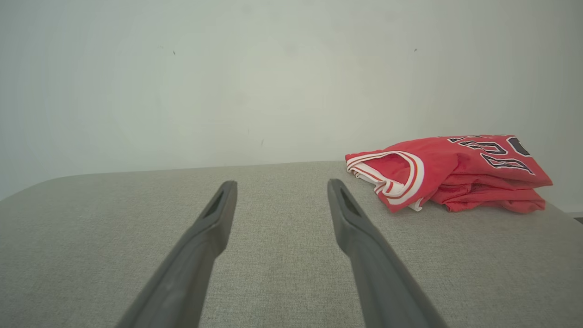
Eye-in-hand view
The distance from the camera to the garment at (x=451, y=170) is 28 cm.
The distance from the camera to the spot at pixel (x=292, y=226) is 28 cm.
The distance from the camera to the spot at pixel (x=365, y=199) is 33 cm.
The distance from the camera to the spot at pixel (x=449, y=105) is 59 cm.
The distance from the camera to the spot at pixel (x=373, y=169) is 37 cm.
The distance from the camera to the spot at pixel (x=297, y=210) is 31 cm.
